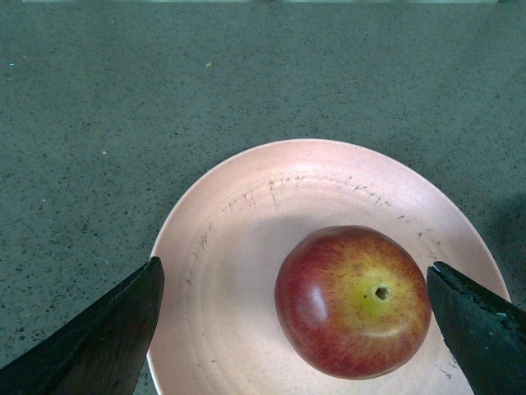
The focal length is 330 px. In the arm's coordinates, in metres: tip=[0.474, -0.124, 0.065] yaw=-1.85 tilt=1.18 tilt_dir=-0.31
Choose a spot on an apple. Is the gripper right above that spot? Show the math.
Apple: pixel (353, 302)
Where the gripper would land: (254, 357)
Gap right in the image ≈ 0.037 m
Gap up in the image ≈ 0.009 m
Image right, in the arm's axes = (cos(yaw), sin(yaw)) = (cos(-1.85), sin(-1.85)) = (-0.276, -0.961)
Image up, in the arm's axes = (-sin(yaw), cos(yaw)) = (0.961, -0.276)
Move = gap right × image right + gap up × image up = 0.037 × (-0.276, -0.961) + 0.009 × (0.961, -0.276) = (-0.002, -0.038) m
Target = tip + move = (0.474, -0.124) + (-0.002, -0.038) = (0.472, -0.162) m
Length of the move = √((-0.002)² + (-0.038)²) = 0.038 m
Lined up (within 0.02 m)? 0.038 ≥ 0.02, so no
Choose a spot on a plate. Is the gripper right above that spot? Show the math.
Plate: pixel (223, 272)
Where the gripper would land: (254, 357)
Gap right in the image ≈ -0.023 m
Gap up in the image ≈ 0.051 m
Image right, in the arm's axes = (cos(yaw), sin(yaw)) = (cos(-1.85), sin(-1.85)) = (-0.276, -0.961)
Image up, in the arm's axes = (-sin(yaw), cos(yaw)) = (0.961, -0.276)
Move = gap right × image right + gap up × image up = -0.023 × (-0.276, -0.961) + 0.051 × (0.961, -0.276) = (0.055, 0.008) m
Target = tip + move = (0.474, -0.124) + (0.055, 0.008) = (0.529, -0.116) m
Length of the move = √(0.055² + 0.008²) = 0.056 m
Lined up (within 0.02 m)? 0.056 ≥ 0.02, so no
